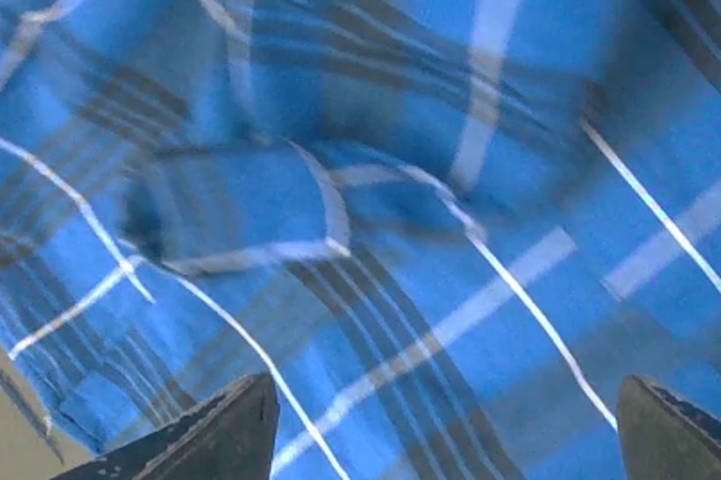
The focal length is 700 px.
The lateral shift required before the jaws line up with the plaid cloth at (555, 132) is 4.1 cm right.
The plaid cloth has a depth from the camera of 26.2 cm.
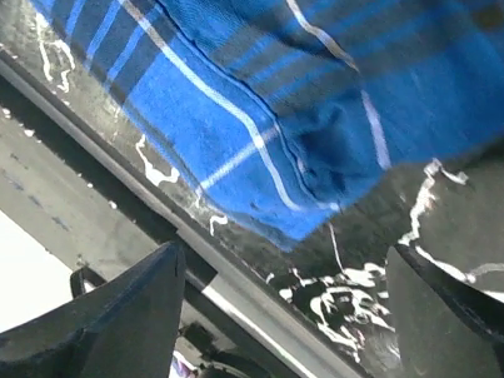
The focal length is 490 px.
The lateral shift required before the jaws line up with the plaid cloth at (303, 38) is 0.6 cm right.
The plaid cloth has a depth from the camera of 13.8 cm.
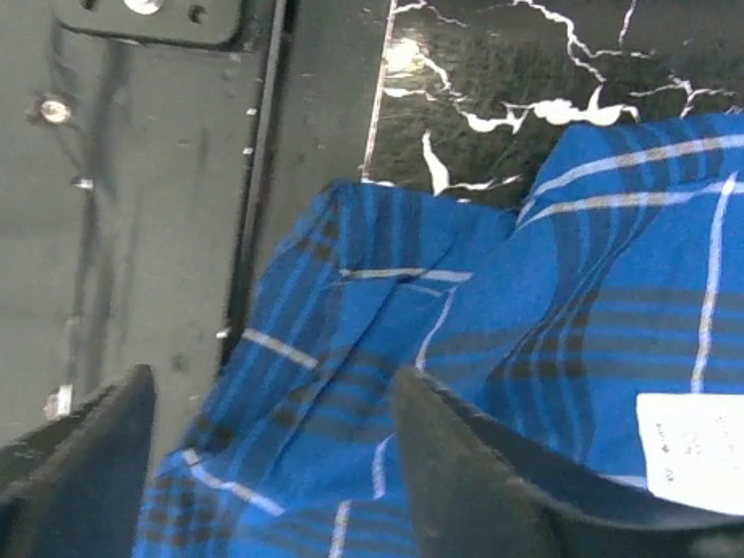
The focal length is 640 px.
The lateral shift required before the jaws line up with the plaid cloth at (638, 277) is 12.6 cm right.
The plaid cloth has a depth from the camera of 21.8 cm.
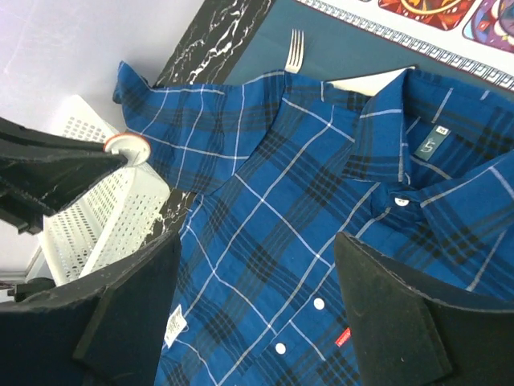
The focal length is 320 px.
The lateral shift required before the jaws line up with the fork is 5.3 cm right.
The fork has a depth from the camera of 45.0 cm.
